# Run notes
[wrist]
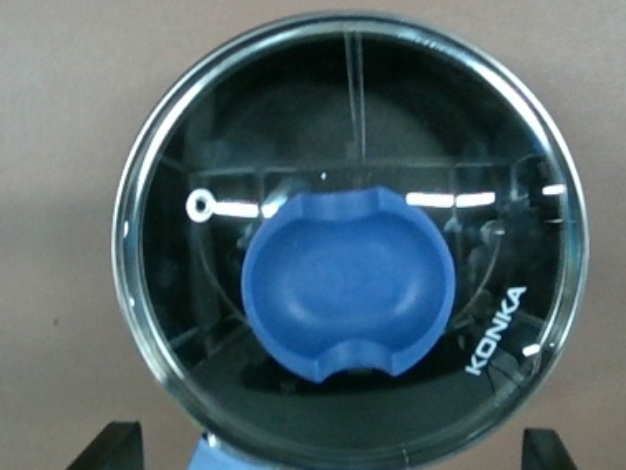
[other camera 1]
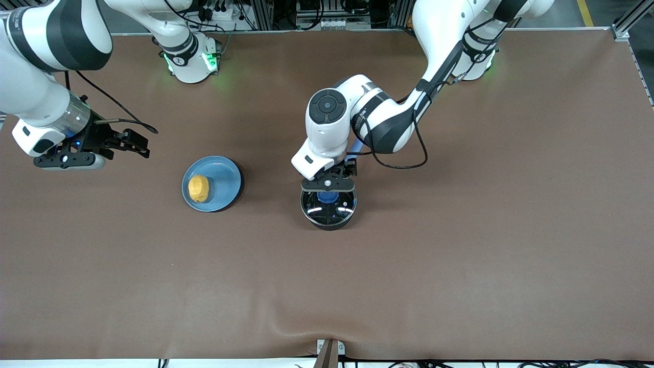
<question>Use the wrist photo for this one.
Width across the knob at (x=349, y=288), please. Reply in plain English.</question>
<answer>The knob at (x=349, y=288) is approximately 62 millimetres in width.</answer>
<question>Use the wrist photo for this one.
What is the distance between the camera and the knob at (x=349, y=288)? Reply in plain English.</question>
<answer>The depth at the knob at (x=349, y=288) is 192 millimetres.</answer>
